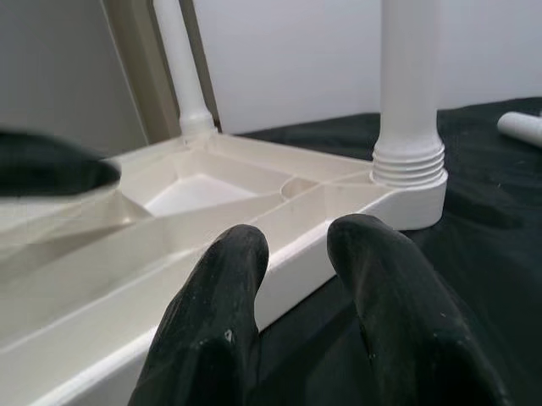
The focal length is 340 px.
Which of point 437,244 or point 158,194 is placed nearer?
point 437,244

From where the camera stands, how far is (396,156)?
237mm

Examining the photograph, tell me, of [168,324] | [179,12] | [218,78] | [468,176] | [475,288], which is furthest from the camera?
[218,78]

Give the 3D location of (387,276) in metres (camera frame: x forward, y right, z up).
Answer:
(0.067, 0.023, -0.015)

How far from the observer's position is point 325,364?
0.558ft

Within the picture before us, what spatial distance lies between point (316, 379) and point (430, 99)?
185 mm

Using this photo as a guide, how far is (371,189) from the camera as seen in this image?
0.24m

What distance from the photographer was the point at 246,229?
0.09m

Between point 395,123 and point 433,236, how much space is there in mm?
87

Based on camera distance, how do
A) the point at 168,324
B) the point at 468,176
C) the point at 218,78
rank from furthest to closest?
the point at 218,78 > the point at 468,176 > the point at 168,324

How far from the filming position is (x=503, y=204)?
0.876ft

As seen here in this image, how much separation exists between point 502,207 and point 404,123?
11.3 centimetres

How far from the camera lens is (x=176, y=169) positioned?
0.44 metres

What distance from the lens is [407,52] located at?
215mm

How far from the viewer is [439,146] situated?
23.9 centimetres

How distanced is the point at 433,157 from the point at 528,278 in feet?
0.30

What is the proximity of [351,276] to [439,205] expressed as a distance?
194 mm

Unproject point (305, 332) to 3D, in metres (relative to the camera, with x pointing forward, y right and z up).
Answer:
(0.190, 0.020, -0.075)

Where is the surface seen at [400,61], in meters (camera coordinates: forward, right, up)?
(0.219, 0.084, 0.088)

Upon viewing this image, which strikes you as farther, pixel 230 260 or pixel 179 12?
pixel 179 12

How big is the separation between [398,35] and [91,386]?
24.3 cm

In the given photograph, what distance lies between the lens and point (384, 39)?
22.2 cm

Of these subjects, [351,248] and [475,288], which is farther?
[475,288]
